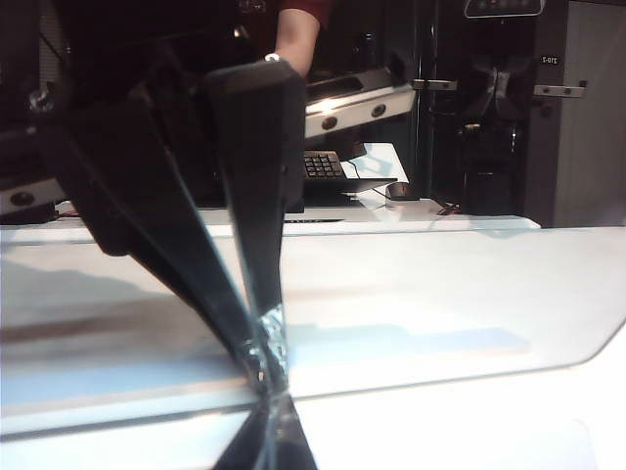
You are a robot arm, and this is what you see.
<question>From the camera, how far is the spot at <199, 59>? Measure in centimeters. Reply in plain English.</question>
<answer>Close to 10.5 centimeters.</answer>
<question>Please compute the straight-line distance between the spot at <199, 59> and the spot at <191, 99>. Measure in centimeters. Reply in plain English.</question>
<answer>0.9 centimeters</answer>
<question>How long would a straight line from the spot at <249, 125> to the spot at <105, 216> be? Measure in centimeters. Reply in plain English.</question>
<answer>About 4.3 centimeters.</answer>
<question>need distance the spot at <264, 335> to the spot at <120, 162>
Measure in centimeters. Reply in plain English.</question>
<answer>About 5.4 centimeters.</answer>
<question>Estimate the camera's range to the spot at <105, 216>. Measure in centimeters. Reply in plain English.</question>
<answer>Its depth is about 11.1 centimeters.</answer>
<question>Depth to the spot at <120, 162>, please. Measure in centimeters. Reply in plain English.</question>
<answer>10.2 centimeters or so.</answer>
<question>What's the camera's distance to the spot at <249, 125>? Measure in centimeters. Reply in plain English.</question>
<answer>Estimated at 10.6 centimeters.</answer>
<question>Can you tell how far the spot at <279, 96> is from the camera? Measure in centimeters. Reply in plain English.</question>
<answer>Estimated at 10.4 centimeters.</answer>
